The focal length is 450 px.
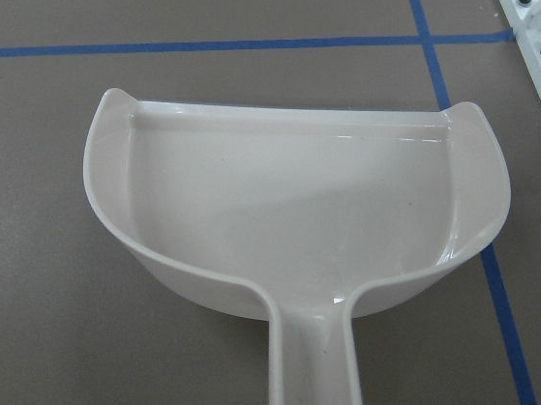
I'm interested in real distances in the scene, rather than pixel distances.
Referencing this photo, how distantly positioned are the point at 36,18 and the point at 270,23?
0.20m

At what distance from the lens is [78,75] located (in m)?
0.37

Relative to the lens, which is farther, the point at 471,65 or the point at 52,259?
the point at 471,65

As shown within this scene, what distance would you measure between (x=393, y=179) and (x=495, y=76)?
15.7 cm

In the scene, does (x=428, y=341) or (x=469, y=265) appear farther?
(x=469, y=265)

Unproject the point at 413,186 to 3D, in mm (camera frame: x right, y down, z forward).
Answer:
(93, -11, 291)

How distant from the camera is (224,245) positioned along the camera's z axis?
27.4cm

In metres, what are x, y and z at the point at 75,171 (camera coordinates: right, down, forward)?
(-0.139, -0.022, 0.326)

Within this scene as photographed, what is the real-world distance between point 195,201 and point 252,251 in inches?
1.90

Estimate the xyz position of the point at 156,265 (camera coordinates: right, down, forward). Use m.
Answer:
(-0.046, 0.025, 0.181)

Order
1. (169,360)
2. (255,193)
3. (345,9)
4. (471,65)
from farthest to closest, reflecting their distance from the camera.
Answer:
(345,9) → (471,65) → (255,193) → (169,360)

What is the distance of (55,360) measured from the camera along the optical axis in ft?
0.88

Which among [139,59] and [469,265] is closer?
[469,265]

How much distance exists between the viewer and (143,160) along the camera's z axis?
28.8 cm

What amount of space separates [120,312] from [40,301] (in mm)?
51

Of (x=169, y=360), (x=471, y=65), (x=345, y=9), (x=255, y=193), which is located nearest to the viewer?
(x=169, y=360)

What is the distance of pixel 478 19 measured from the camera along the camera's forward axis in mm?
399

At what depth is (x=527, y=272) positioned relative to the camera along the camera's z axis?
0.956 feet

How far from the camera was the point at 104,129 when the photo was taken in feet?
0.87

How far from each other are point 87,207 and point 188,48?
159 mm

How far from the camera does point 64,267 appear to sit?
29.4cm

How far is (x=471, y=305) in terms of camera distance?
11.08 inches

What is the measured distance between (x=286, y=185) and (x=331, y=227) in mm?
40
